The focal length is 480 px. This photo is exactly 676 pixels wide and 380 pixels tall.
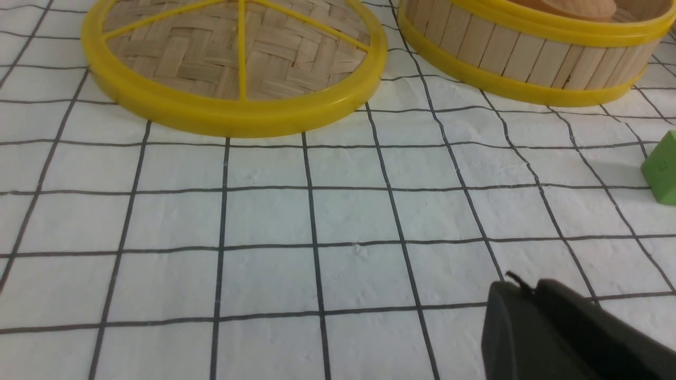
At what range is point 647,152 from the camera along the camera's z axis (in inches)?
13.33

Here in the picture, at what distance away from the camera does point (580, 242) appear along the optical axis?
273 millimetres

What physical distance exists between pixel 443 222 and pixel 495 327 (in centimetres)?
16.3

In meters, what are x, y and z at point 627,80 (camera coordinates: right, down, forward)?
(0.222, -0.090, 0.371)

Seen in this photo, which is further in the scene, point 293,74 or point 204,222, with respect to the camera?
point 293,74

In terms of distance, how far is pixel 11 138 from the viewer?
0.270 meters

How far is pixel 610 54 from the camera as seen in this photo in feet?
1.106

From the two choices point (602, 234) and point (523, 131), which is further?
point (523, 131)

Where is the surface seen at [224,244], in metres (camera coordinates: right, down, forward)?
(-0.058, 0.025, 0.240)

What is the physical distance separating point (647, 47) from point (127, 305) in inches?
14.93

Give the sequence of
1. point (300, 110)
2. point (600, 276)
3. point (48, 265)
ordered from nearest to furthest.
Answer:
point (48, 265), point (600, 276), point (300, 110)

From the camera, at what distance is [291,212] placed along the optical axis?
0.854 ft

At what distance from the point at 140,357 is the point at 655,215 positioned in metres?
0.300

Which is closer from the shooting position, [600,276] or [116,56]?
[600,276]

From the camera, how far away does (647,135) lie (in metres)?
0.353

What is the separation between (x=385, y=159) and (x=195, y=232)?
12.4 centimetres

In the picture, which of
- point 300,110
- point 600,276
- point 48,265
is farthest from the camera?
point 300,110

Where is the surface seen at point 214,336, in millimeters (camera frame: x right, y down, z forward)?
(-55, 61, 207)

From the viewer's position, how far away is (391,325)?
222mm

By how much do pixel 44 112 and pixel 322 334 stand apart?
0.709 ft

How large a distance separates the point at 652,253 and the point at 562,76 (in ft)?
0.461

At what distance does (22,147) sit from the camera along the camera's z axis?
266 mm

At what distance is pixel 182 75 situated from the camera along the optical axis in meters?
0.295
